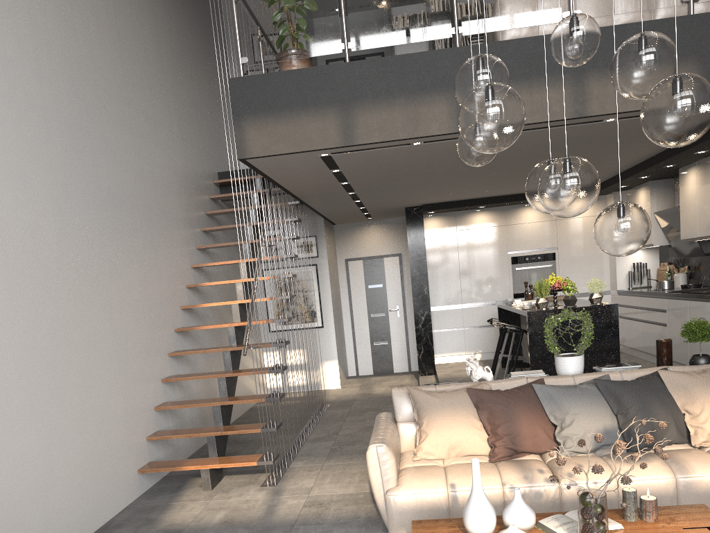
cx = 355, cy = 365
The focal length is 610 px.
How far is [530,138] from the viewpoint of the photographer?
5.01m

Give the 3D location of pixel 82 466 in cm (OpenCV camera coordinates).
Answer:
(-195, 73, 435)

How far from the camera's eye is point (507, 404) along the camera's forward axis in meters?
4.03

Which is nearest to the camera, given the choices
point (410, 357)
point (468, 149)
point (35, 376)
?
point (468, 149)

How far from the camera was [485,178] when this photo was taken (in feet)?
22.6

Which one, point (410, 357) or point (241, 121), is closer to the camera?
point (241, 121)

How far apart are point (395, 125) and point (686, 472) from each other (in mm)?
3098

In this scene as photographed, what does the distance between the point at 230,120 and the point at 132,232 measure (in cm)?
422

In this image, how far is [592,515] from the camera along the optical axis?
2520mm

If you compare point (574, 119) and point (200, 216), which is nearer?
point (574, 119)

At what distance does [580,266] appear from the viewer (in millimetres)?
9134

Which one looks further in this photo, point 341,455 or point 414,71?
point 341,455

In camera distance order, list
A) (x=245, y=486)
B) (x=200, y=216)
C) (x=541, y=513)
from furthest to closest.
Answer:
1. (x=200, y=216)
2. (x=245, y=486)
3. (x=541, y=513)

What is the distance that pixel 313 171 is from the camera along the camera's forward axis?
5.49 meters

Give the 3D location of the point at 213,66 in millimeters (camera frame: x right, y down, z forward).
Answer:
(-1929, -4077, 8298)

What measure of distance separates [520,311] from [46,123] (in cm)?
475

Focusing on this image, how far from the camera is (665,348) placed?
4527 mm

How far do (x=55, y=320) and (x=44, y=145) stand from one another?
122 centimetres

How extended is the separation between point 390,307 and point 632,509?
7865mm

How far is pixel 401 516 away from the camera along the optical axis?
12.0 ft

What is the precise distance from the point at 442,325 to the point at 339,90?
5.30 meters

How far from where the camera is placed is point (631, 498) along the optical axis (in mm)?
2873

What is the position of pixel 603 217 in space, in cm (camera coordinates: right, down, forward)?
(109, -65, 267)
